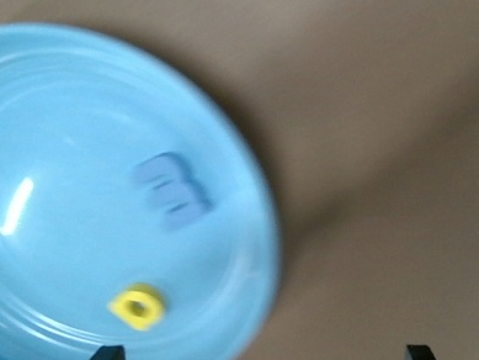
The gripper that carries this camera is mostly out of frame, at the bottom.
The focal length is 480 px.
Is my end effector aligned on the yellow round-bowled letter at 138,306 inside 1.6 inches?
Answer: no
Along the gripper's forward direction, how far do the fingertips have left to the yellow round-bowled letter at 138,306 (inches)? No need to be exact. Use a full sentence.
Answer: In the pointing direction, the distance still to close between the jaws and the yellow round-bowled letter at 138,306 is 4 inches.
